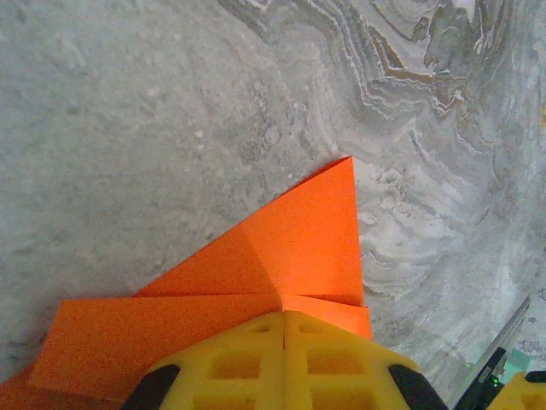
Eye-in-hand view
(1) From the camera's point of view, is the spot at (184, 284) or the spot at (418, 357) farther away?
Solution: the spot at (418, 357)
(2) From the camera's point of view, is the spot at (272, 306) or the spot at (465, 78) farther away?
Solution: the spot at (465, 78)
(3) From the camera's point of view, is the spot at (266, 261) or the spot at (390, 311) farther away?
Solution: the spot at (390, 311)
(4) If you measured straight from the spot at (418, 357) to the spot at (272, 306) with a ruler, what would you get? Give it in inches.
Solution: around 6.4 inches
(5) Can you measure the spot at (184, 284) to the spot at (465, 78)? Give it in inches.
Solution: around 5.4 inches
(6) camera to the spot at (320, 371) distance pls
Give it in inches.
Solution: around 2.9 inches
